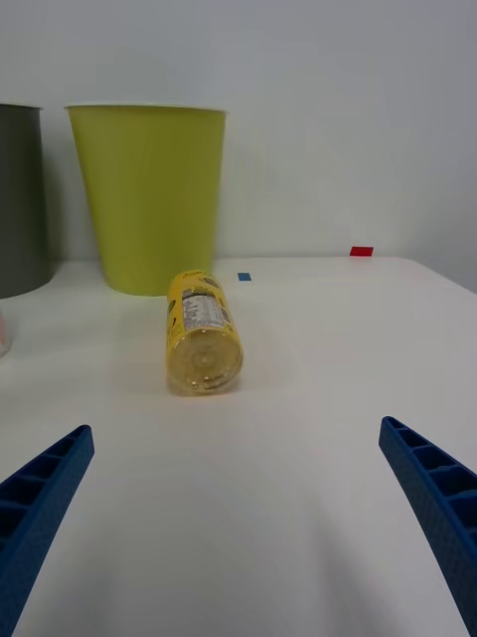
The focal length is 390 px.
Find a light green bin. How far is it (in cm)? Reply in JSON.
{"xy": [153, 193], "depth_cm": 46.8}
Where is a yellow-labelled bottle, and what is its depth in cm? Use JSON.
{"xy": [203, 341], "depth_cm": 30.7}
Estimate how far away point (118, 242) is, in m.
0.502
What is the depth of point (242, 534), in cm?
21.5
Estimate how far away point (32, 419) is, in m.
0.296
